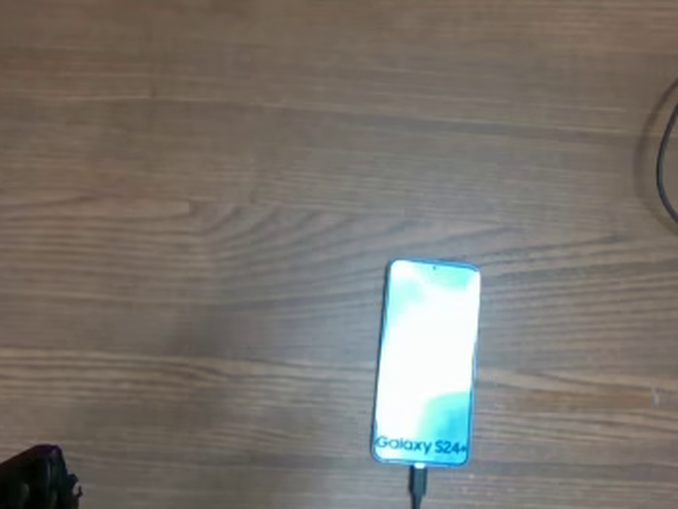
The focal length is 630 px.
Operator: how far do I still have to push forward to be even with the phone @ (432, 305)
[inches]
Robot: 14.4
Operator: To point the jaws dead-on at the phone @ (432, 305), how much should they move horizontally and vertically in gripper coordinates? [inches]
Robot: right: 1.8; down: 7.1
